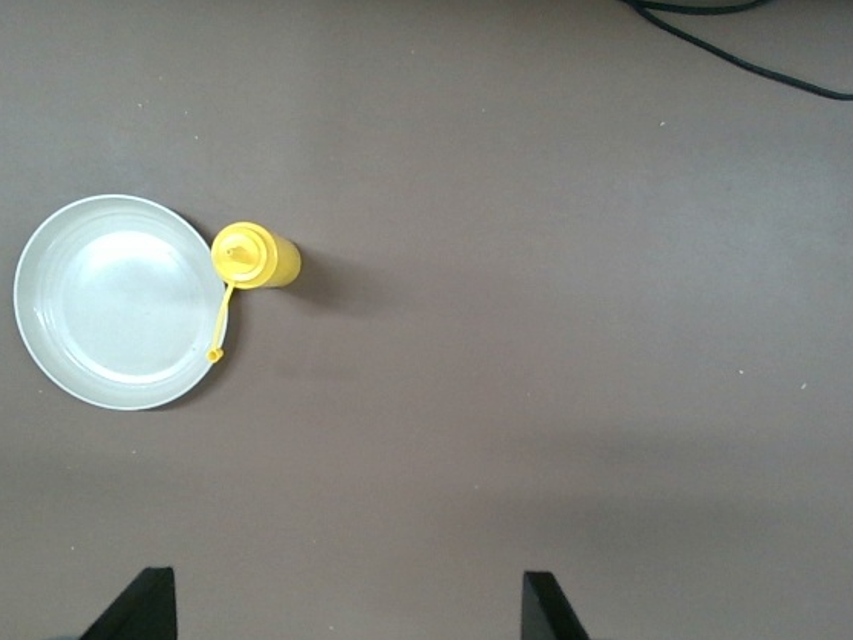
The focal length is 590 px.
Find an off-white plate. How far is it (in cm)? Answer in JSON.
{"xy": [118, 288], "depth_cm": 55.9}
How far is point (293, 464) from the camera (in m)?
0.588
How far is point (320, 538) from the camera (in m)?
0.599
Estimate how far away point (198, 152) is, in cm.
54.7
